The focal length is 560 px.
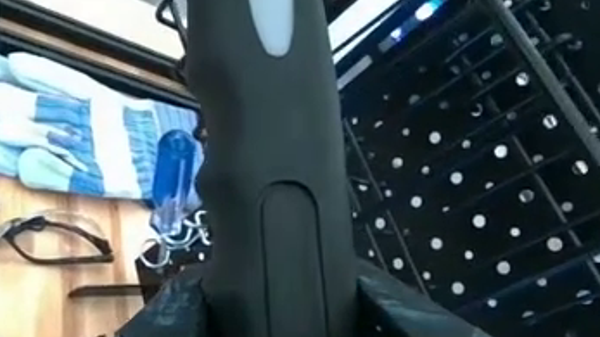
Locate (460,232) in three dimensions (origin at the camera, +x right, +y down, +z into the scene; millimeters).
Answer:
(81, 33, 305)

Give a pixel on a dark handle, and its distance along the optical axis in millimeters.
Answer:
[267, 147], 89 millimeters

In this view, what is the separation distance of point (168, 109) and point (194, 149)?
1.102ft

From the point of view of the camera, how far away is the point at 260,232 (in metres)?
0.09

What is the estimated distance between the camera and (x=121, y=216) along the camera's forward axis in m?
0.53

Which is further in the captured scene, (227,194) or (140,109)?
(140,109)

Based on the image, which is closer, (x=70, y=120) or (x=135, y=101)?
(x=70, y=120)

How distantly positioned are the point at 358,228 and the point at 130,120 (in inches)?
13.38

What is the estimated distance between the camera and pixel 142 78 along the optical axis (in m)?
0.65

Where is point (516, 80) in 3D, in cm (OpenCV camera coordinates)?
(10.4, -4.3, 29.9)

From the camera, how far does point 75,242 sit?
1.575ft

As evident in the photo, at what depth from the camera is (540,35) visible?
0.961 feet

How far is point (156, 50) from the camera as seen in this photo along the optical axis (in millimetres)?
701

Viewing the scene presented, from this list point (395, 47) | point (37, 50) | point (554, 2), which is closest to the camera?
point (554, 2)

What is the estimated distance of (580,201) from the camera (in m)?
0.27

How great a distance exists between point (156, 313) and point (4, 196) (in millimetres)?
444

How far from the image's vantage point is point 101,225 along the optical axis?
511 mm
